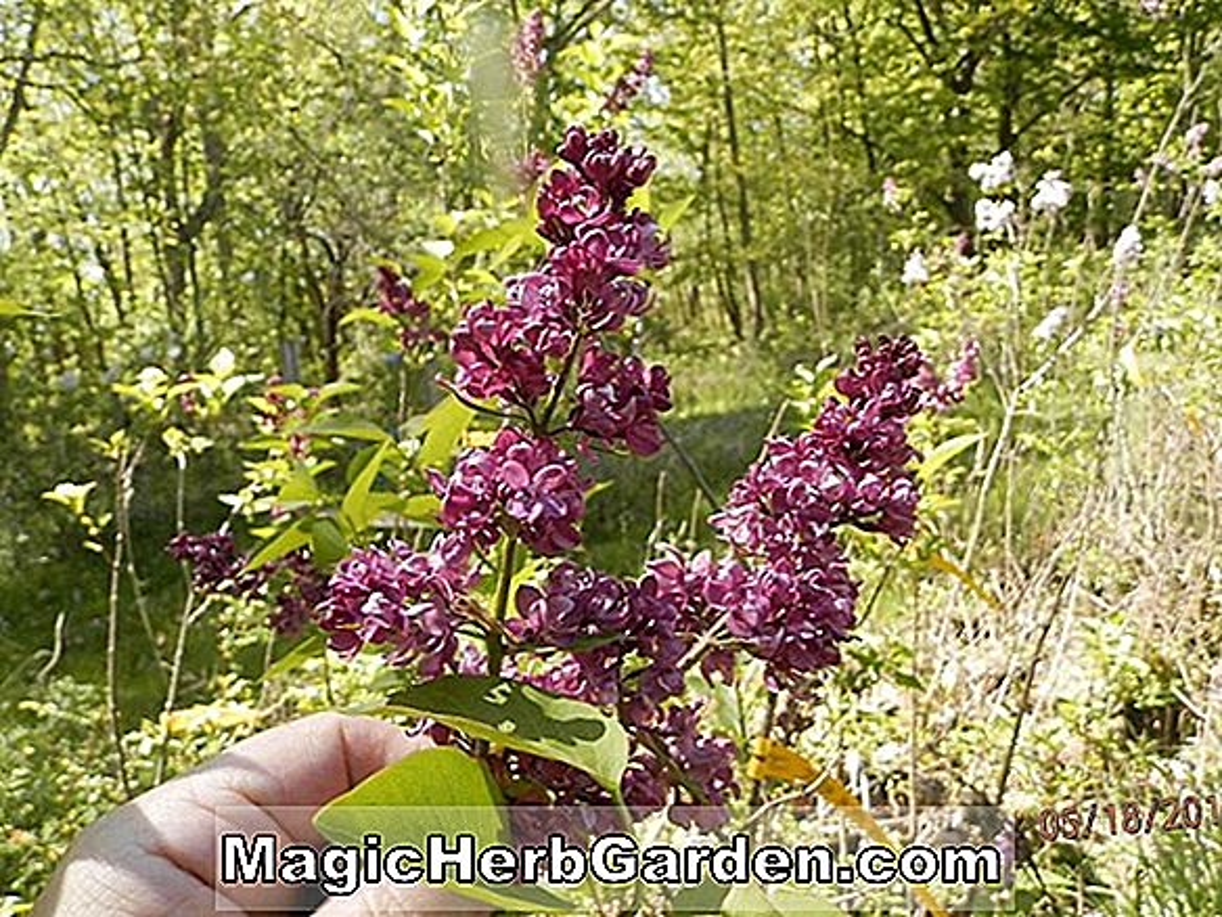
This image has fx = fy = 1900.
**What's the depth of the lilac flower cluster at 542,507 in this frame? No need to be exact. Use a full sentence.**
In camera coordinates, the lilac flower cluster at 542,507 has a depth of 17 inches.

